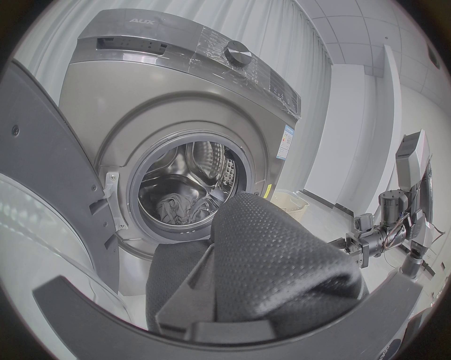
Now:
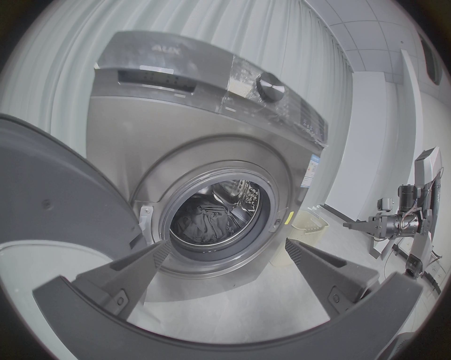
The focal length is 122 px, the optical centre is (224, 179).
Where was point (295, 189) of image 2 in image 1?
[271, 159]
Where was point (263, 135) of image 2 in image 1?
[232, 97]
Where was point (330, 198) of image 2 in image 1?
[309, 184]
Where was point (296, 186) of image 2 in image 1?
[271, 157]
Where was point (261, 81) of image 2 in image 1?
[229, 48]
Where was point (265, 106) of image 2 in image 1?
[233, 68]
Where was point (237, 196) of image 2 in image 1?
[215, 178]
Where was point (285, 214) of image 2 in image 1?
[263, 187]
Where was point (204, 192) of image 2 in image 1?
[180, 172]
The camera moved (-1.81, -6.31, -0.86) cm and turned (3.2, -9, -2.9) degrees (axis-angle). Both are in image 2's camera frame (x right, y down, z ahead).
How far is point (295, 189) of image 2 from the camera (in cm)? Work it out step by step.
In image 1: (271, 159)
Lens distortion: too large to triangulate
Depth by eye ≈ 34.4 cm
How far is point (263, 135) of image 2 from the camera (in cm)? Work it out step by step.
In image 1: (232, 97)
Lens distortion: too large to triangulate
Depth by eye ≈ 22.7 cm
